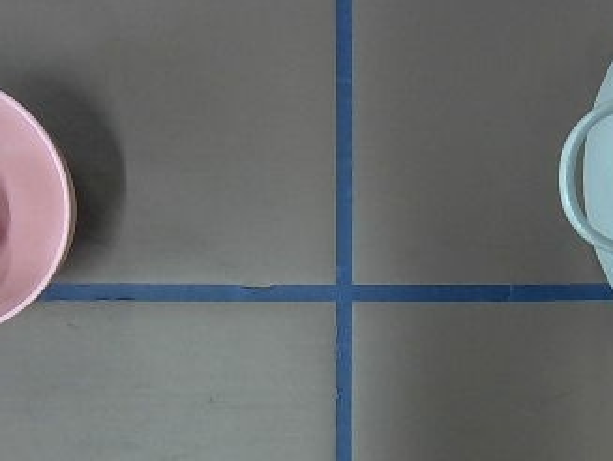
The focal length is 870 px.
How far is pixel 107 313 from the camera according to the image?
0.52m

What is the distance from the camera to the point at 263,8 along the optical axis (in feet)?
1.67

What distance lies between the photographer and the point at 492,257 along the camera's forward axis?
49.9 cm

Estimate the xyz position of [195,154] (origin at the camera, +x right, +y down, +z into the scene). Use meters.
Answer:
(-0.063, -0.043, 0.513)

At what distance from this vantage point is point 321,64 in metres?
0.51

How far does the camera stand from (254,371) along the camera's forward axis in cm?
51.2

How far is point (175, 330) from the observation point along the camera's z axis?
0.52 meters

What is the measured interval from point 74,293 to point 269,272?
114 millimetres

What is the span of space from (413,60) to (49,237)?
22.6 cm

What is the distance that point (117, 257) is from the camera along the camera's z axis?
51.8cm

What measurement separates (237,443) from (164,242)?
0.13 m

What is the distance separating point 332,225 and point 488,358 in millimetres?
120

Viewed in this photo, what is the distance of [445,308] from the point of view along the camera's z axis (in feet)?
1.65

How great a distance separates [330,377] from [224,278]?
8.5 centimetres

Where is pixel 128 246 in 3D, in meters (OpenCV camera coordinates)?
(-0.102, 0.010, 0.517)

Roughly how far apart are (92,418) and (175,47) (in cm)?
22.1

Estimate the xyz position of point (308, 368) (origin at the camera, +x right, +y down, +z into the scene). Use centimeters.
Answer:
(0.1, 8.1, 50.9)

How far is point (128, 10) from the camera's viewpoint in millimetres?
515
